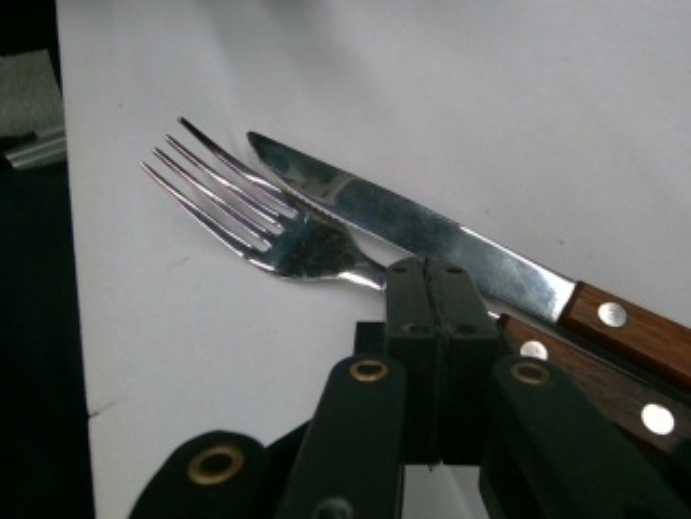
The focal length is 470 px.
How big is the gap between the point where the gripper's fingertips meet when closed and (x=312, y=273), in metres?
0.03

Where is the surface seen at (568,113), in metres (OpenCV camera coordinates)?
(0.071, -0.046, 0.143)

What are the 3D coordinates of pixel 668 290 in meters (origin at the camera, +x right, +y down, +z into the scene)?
(0.080, 0.008, 0.111)

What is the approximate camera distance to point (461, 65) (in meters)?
0.16

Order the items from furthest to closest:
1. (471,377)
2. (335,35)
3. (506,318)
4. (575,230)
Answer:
(335,35) > (575,230) > (506,318) > (471,377)

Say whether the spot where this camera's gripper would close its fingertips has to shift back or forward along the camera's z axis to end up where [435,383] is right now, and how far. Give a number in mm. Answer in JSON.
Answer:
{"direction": "back", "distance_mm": 45}

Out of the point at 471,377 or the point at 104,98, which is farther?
the point at 104,98

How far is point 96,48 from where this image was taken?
19.9cm

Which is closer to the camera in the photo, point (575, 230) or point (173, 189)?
point (575, 230)

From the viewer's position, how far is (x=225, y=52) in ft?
0.61

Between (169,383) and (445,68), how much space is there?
13.3 centimetres

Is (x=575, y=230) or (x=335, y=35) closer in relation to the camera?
(x=575, y=230)

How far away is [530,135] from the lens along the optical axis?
14.2cm

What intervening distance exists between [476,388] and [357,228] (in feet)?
0.24

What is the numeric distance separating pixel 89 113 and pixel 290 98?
0.08m

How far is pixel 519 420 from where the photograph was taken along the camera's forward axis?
53 millimetres

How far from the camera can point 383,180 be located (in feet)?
0.47

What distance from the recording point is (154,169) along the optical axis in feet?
0.53

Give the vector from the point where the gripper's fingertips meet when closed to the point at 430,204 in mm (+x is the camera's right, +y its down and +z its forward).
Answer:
(9, -23, 24)

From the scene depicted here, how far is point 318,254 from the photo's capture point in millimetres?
131

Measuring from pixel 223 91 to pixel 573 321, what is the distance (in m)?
0.14

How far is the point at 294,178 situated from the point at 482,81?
0.07 meters

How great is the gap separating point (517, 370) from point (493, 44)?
0.462 feet

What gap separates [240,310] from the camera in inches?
5.08

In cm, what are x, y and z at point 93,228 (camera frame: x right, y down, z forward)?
(-7.9, -1.0, 15.2)

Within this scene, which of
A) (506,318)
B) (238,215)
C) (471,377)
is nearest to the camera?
(471,377)

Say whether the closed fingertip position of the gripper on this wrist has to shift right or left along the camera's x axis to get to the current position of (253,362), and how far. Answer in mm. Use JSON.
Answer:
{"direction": "left", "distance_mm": 39}
